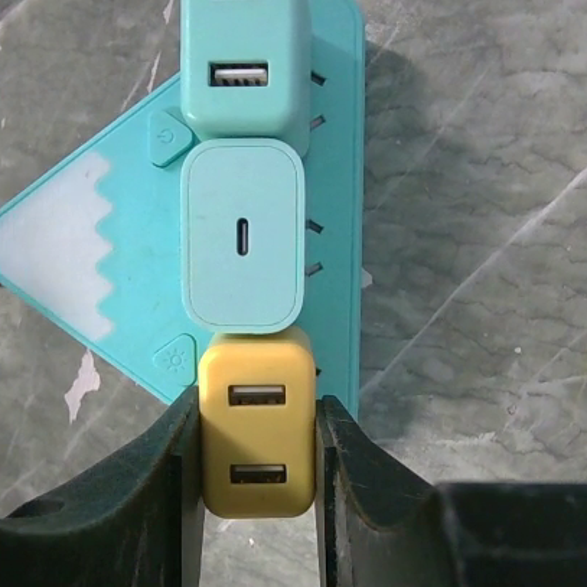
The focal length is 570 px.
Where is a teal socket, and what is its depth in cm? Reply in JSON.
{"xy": [244, 221], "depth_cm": 12.5}
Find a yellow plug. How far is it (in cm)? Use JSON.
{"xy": [257, 380], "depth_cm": 12.6}
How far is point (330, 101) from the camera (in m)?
0.160
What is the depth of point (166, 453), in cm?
10.3
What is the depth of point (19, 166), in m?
0.279
